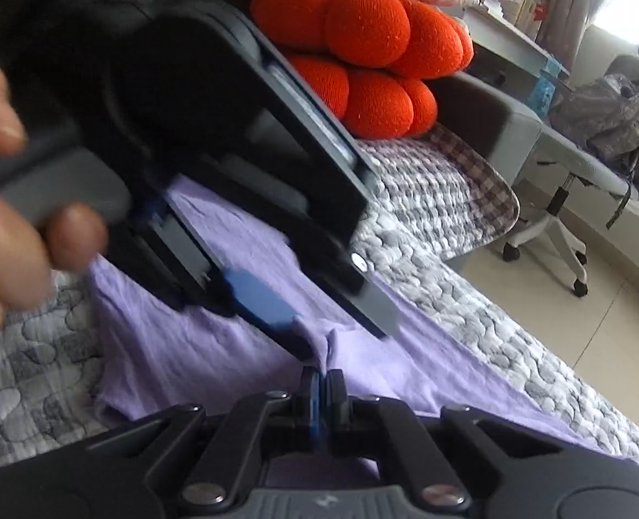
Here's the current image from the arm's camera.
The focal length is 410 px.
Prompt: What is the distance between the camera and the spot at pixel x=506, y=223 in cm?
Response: 62.5 cm

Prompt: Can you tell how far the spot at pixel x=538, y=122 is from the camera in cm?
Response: 68.8 cm

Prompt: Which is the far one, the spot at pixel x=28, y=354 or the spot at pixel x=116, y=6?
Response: the spot at pixel x=28, y=354

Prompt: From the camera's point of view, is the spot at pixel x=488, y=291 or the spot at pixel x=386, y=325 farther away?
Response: the spot at pixel x=488, y=291

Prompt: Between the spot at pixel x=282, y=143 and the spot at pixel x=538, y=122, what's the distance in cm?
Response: 75.6 cm

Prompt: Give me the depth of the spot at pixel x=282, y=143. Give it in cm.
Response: 12.2 cm

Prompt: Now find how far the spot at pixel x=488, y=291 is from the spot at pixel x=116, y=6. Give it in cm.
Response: 118.5 cm

